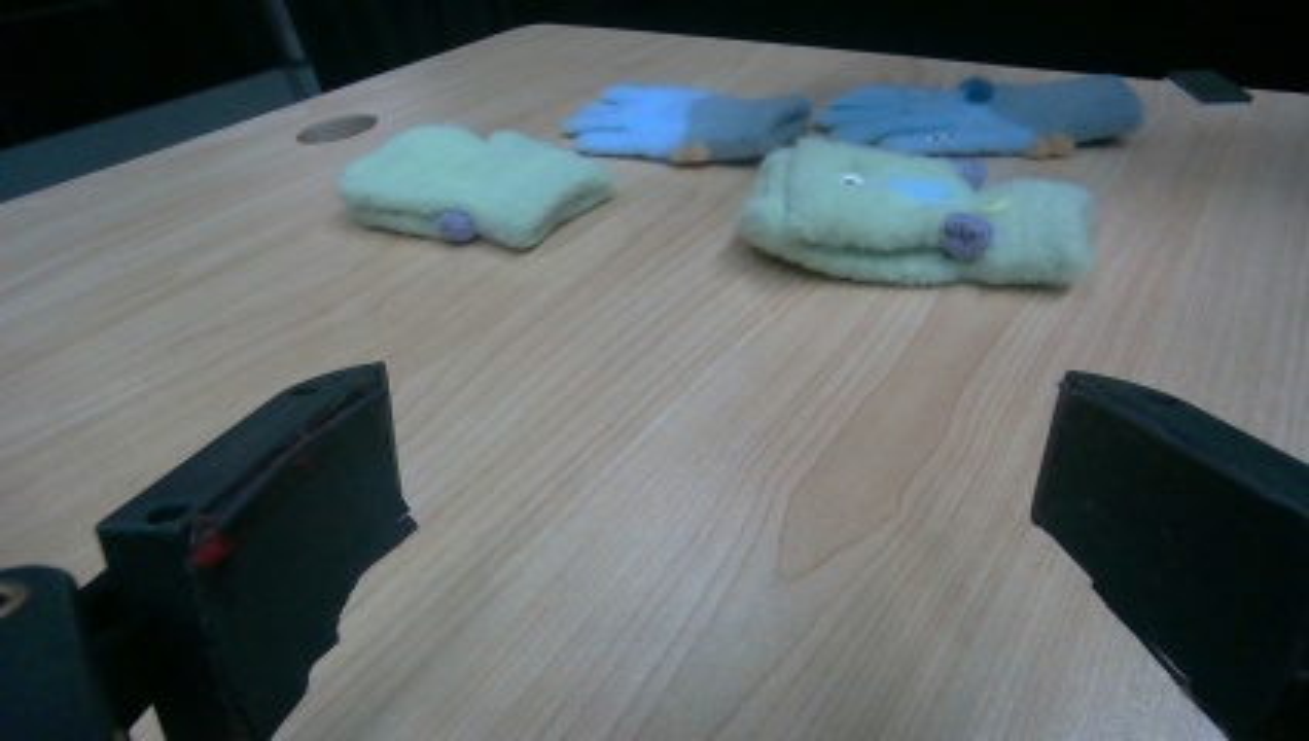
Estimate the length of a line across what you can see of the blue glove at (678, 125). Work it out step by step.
Actual size ≈ 12.9 cm
Opposite edges: (566, 125), (807, 125)
Size in pixels = 807 - 566 = 241 px
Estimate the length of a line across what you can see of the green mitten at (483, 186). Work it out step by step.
Actual size ≈ 11.6 cm
Opposite edges: (345, 174), (606, 198)
Size in pixels = √((606 - 345)² + (198 - 174)²) = 262 px
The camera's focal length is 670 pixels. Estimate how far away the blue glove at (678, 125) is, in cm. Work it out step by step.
Depth = focal length · actual size / size in pixels = 670 · 12.9 / 241 = 35.9 cm
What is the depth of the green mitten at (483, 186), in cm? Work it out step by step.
Depth = focal length · actual size / size in pixels = 670 · 11.6 / 262 = 29.7 cm
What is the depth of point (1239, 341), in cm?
19.0
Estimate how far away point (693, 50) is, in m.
0.476
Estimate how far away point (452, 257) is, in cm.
27.2
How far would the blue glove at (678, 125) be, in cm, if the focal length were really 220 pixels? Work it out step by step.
Depth = focal length · actual size / size in pixels = 220 · 12.9 / 241 = 11.8 cm
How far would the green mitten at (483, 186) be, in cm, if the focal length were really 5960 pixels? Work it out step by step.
Depth = focal length · actual size / size in pixels = 5960 · 11.6 / 262 = 263.9 cm
